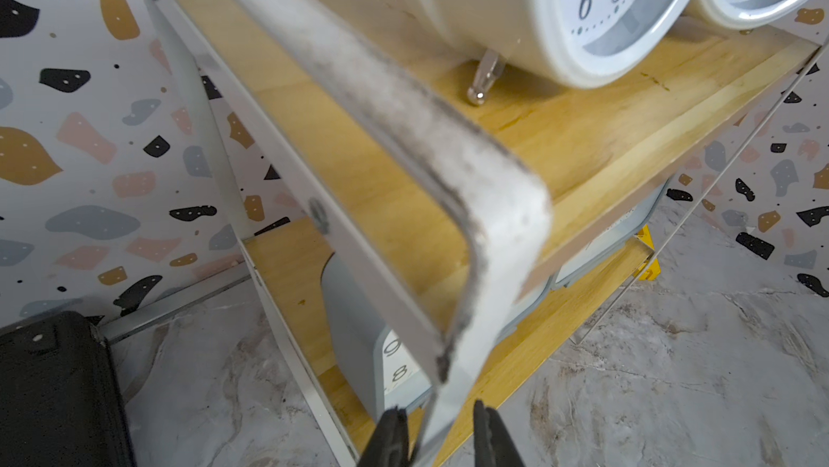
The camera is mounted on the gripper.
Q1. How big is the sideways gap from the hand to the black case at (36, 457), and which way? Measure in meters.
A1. Left 0.279 m.

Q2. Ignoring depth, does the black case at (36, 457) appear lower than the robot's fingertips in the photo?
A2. Yes.

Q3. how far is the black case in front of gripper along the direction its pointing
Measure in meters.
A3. 0.088 m.

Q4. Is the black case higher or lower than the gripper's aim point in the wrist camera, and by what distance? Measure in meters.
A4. Down 0.156 m.

